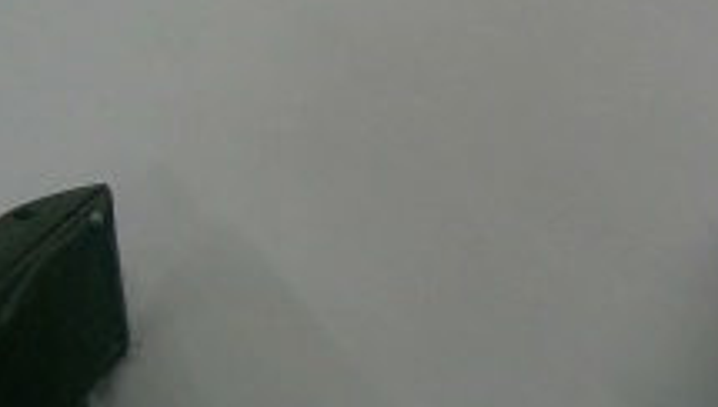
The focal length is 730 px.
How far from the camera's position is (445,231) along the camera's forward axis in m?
0.12

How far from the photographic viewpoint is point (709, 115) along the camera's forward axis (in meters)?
0.12

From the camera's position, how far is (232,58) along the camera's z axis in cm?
13.0

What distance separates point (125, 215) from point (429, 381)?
0.06m

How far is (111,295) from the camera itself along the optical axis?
89 mm

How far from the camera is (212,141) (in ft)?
0.41

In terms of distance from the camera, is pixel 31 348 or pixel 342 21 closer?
pixel 31 348

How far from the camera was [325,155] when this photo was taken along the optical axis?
0.403ft

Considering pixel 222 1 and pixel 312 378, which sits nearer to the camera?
pixel 312 378

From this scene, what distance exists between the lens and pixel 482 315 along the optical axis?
112 mm

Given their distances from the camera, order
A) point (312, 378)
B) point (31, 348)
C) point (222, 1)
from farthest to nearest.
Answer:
point (222, 1), point (312, 378), point (31, 348)

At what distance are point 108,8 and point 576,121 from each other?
88mm

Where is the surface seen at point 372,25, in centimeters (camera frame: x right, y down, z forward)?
(0.3, -3.3, 13.1)

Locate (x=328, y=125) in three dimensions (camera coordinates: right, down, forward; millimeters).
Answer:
(-5, -14, 125)

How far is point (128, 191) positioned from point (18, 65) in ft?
0.11

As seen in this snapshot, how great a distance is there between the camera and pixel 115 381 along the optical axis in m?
0.10

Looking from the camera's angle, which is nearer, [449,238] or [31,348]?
[31,348]

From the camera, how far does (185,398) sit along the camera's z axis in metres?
0.11

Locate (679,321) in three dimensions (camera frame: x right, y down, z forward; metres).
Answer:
(0.049, 0.018, 0.110)

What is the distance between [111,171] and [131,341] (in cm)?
3.2

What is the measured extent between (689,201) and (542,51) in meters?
0.04

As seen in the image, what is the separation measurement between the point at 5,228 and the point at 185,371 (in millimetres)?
40

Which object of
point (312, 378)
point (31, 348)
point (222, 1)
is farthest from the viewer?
point (222, 1)
